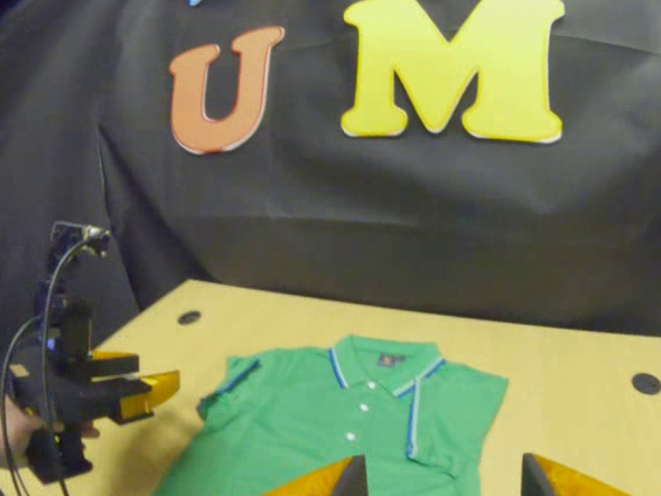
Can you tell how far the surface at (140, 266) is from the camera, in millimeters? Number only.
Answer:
850
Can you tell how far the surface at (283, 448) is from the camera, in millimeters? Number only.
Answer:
390
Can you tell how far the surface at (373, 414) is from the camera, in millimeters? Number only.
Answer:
433
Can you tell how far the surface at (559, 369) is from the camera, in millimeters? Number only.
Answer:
455
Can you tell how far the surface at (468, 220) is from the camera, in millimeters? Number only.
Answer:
563
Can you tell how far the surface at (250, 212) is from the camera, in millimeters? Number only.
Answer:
741
